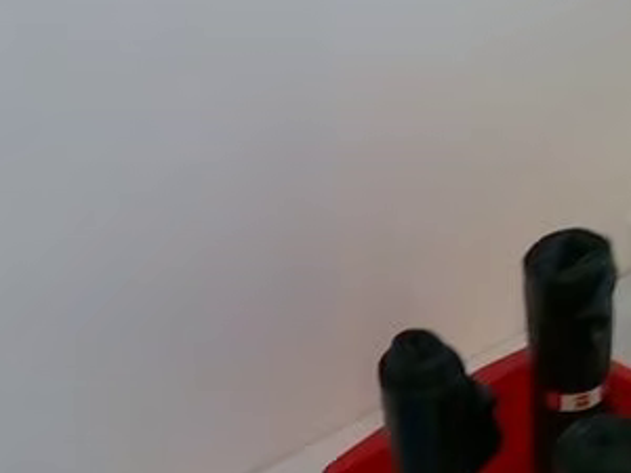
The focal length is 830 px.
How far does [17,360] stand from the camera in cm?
40.9

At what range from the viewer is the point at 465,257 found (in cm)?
55.7

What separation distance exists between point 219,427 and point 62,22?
0.796ft

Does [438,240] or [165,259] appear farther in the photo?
[438,240]

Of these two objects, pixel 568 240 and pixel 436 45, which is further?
pixel 436 45

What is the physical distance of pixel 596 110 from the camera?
0.583 m

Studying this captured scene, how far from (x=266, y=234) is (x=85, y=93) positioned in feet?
0.415

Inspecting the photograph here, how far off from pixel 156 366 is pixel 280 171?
0.127 m

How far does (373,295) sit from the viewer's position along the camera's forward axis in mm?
523

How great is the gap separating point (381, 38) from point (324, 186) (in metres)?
0.088

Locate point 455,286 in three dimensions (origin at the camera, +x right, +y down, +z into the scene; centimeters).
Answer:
(9.5, 3.5, 56.1)

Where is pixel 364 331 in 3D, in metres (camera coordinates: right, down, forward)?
(0.032, 0.061, 0.529)

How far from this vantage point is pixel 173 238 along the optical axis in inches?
17.16

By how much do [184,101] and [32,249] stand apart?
0.336ft

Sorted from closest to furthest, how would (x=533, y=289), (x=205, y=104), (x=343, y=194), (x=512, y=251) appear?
(x=533, y=289), (x=205, y=104), (x=343, y=194), (x=512, y=251)

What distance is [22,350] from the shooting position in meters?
0.409

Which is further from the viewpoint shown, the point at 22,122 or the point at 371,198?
the point at 371,198

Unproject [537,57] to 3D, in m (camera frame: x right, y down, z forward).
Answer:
(0.143, -0.114, 0.538)

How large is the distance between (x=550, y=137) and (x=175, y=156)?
0.893 ft

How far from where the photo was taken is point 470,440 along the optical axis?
33.7 cm

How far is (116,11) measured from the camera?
389mm

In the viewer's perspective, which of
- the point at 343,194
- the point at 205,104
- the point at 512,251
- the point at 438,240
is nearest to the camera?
the point at 205,104

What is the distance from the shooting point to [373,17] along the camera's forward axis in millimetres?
463
